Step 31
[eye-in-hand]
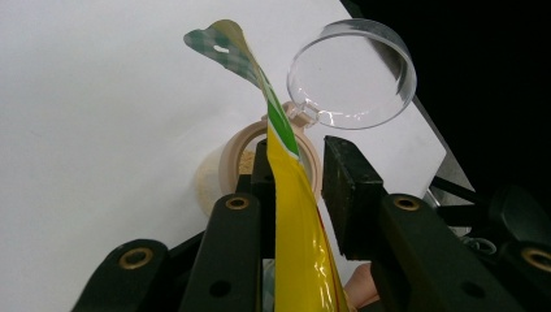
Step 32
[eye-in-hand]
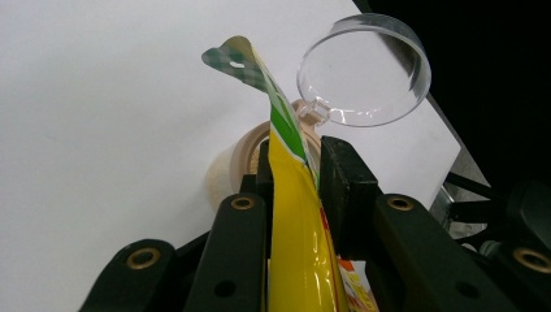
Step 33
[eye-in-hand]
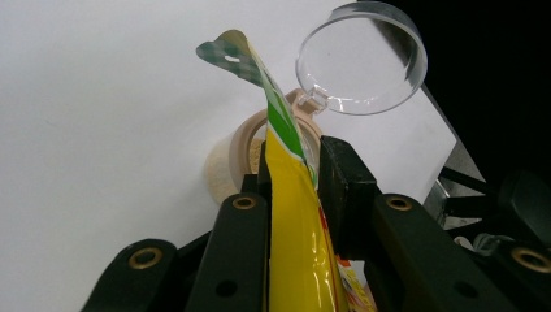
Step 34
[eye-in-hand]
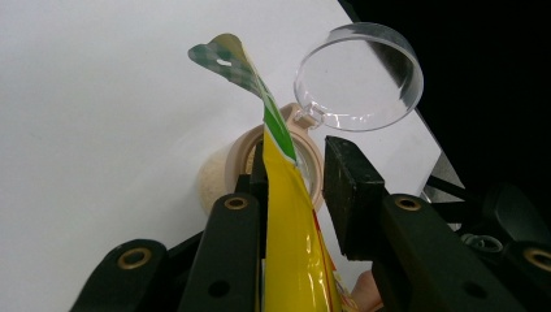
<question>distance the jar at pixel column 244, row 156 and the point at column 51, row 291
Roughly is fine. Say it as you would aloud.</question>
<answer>Seventeen centimetres</answer>
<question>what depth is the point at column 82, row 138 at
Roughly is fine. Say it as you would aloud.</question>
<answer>Twenty-three centimetres</answer>
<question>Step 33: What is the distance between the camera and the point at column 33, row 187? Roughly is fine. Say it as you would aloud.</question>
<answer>Twenty-one centimetres</answer>
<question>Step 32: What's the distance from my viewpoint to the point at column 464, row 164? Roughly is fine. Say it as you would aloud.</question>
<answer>One hundred thirty-nine centimetres</answer>
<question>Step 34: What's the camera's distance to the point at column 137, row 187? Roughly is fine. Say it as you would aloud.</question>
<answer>Twenty-four centimetres</answer>
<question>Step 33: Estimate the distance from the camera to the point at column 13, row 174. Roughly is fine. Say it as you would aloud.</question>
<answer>Twenty-one centimetres</answer>
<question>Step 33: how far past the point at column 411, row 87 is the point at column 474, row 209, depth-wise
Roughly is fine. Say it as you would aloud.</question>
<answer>One hundred nine centimetres</answer>
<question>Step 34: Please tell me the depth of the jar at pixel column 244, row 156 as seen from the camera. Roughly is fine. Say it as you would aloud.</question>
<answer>Nineteen centimetres</answer>
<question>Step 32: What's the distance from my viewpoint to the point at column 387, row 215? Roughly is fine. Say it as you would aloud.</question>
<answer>Seven centimetres</answer>
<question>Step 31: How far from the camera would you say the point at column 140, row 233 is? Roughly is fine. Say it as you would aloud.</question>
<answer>Twenty-four centimetres</answer>
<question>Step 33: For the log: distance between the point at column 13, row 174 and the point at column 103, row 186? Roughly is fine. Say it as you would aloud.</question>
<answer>Six centimetres</answer>
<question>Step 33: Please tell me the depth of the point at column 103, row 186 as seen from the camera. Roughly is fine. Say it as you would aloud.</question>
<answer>Twenty-three centimetres</answer>
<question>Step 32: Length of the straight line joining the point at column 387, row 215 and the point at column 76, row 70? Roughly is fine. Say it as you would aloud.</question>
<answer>Twenty-seven centimetres</answer>
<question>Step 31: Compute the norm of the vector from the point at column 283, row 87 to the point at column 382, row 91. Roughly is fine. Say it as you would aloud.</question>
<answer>Seventeen centimetres</answer>
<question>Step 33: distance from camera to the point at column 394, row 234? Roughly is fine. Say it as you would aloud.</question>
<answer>Six centimetres</answer>
